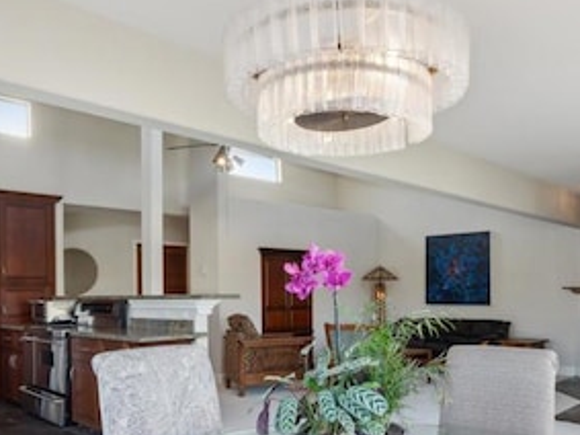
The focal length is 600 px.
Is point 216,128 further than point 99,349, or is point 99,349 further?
point 99,349

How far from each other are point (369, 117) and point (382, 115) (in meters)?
0.22

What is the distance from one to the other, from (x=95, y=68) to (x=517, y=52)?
2047 millimetres

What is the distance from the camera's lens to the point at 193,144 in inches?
334

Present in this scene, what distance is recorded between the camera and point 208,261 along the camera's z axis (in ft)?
26.9

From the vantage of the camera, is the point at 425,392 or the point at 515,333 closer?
the point at 425,392

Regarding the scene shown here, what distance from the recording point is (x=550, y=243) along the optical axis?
8438 mm

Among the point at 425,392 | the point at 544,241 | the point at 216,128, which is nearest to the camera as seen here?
the point at 216,128

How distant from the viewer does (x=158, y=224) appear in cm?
569

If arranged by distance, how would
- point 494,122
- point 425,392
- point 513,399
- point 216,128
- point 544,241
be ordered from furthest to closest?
point 544,241 > point 425,392 > point 494,122 > point 216,128 > point 513,399

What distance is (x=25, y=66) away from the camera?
2613 mm

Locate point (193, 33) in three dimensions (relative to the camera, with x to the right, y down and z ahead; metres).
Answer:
(-0.44, -0.85, 3.02)

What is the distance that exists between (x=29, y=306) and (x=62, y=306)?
0.79 m

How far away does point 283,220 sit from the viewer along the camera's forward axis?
29.2ft

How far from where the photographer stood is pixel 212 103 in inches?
130

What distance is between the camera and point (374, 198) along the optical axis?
33.8 feet

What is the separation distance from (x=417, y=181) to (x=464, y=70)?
281 centimetres

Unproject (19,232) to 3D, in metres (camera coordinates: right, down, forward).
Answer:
(-2.93, 0.21, 6.77)

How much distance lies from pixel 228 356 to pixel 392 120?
5.77 m

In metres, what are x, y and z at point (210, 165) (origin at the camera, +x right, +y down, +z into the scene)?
(-1.05, -0.66, 8.31)

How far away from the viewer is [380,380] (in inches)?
66.2

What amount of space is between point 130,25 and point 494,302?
737 cm

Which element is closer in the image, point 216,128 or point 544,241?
point 216,128
